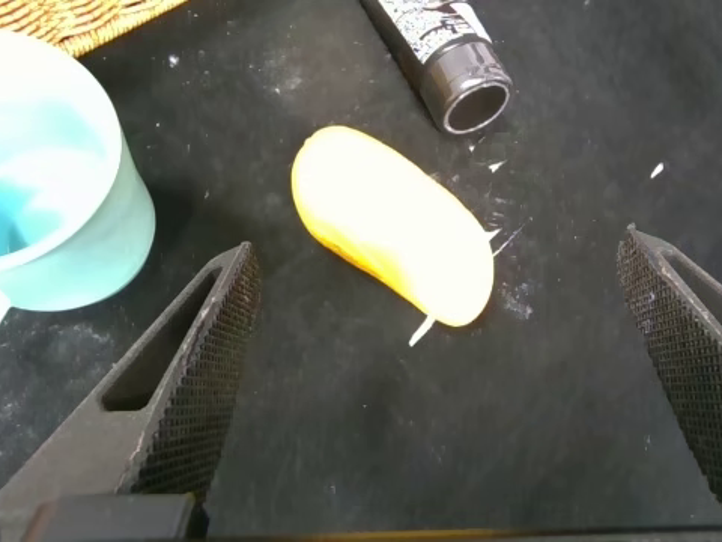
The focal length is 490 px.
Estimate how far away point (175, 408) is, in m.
0.076
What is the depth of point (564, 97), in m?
0.336
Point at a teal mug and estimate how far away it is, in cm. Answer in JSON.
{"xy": [38, 197], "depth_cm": 22.5}
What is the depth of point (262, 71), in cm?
27.7
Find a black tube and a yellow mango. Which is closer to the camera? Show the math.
Black tube: pixel (432, 30), depth: about 27.3 cm
Yellow mango: pixel (379, 211), depth: about 22.6 cm
Compare the depths: 22.6 < 27.3
Closer to the camera: yellow mango
